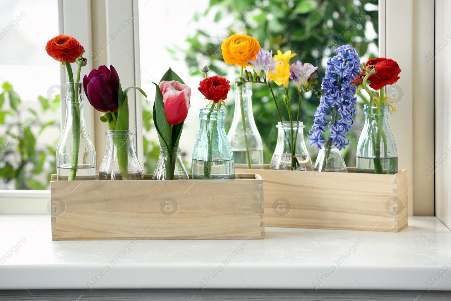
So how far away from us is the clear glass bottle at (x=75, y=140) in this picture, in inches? 40.2 in
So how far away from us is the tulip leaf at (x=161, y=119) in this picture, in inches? 39.3 in
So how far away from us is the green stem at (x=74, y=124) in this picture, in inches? 40.2 in
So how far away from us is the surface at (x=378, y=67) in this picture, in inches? 39.7 in
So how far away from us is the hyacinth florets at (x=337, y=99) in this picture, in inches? 40.3 in
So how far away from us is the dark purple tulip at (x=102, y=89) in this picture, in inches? 38.3 in
